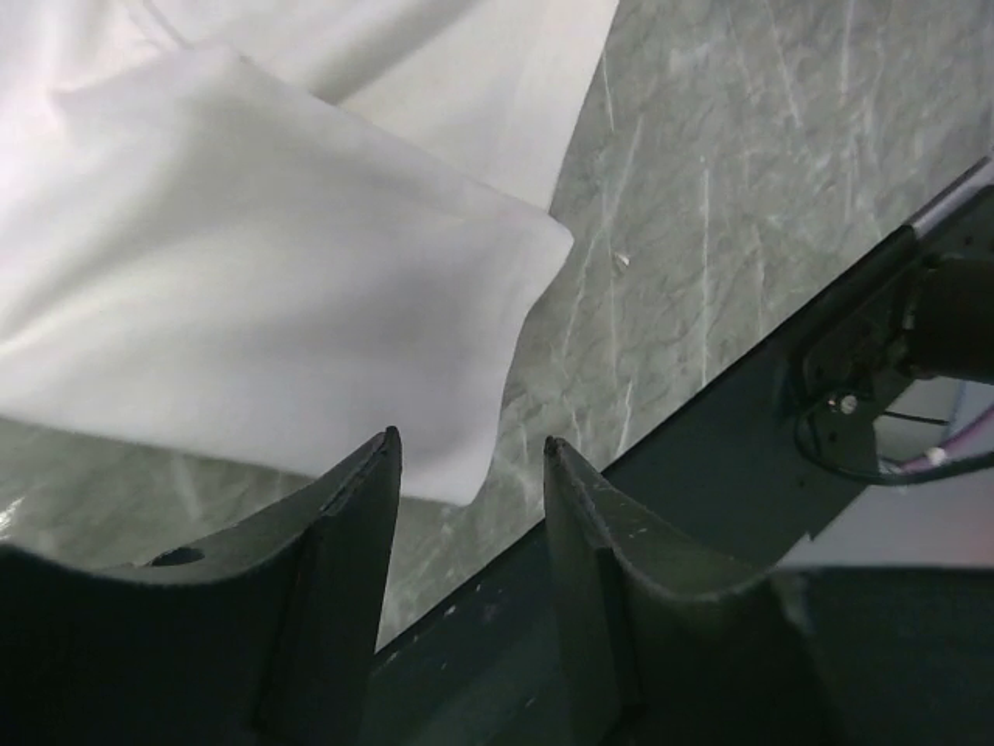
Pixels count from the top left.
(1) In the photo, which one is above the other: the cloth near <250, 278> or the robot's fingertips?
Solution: In the photo, the cloth near <250, 278> is above the robot's fingertips.
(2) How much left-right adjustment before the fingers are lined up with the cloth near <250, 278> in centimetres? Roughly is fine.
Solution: 6 cm left, more or less.
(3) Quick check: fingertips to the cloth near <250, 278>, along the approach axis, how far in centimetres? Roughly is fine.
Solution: About 5 cm, forward only.
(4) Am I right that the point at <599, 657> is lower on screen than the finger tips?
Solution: Yes.
